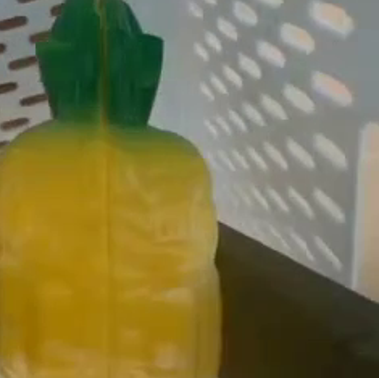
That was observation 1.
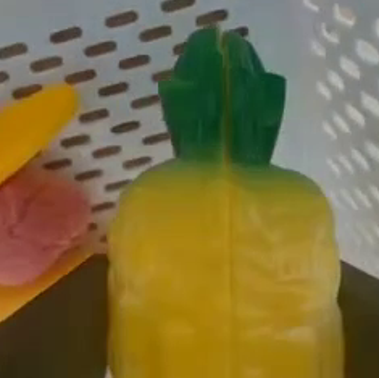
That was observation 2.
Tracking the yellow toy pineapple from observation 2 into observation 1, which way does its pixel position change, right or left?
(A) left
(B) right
A
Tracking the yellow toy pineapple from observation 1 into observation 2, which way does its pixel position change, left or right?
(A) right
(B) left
A
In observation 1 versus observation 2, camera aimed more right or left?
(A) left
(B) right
B
